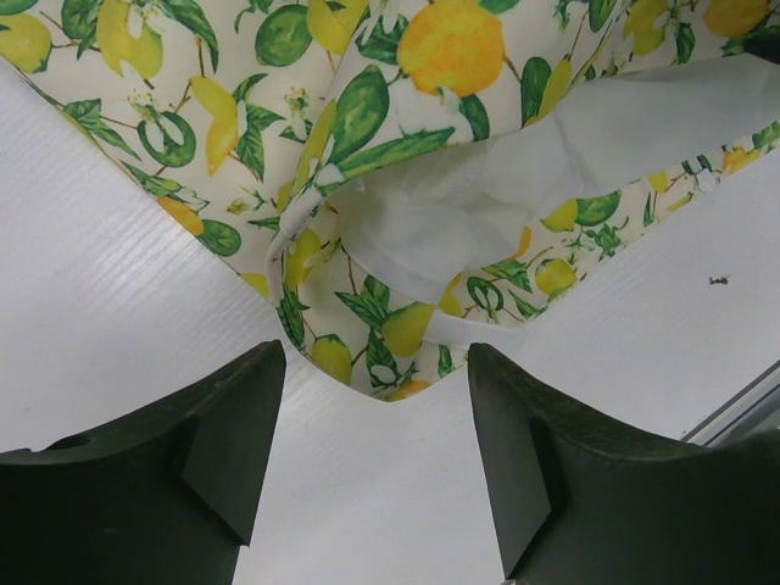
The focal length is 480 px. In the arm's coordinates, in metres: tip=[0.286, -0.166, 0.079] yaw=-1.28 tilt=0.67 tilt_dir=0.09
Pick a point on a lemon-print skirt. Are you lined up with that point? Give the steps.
Lemon-print skirt: pixel (443, 106)
Where the gripper would land if lowered vertically: (373, 347)
Offset right in the image ≈ 0.012 m
Offset up in the image ≈ 0.066 m
Image right, in the arm's axes = (cos(yaw), sin(yaw)) = (cos(-1.28), sin(-1.28)) = (0.287, -0.958)
Image up, in the arm's axes = (-sin(yaw), cos(yaw)) = (0.958, 0.287)
Move = offset right × image right + offset up × image up = 0.012 × (0.287, -0.958) + 0.066 × (0.958, 0.287) = (0.067, 0.007) m
Target = tip + move = (0.286, -0.166) + (0.067, 0.007) = (0.353, -0.159) m
Distance to move = √(0.067² + 0.007²) = 0.067 m
Lined up (within 0.02 m)? 0.067 ≥ 0.02, so no
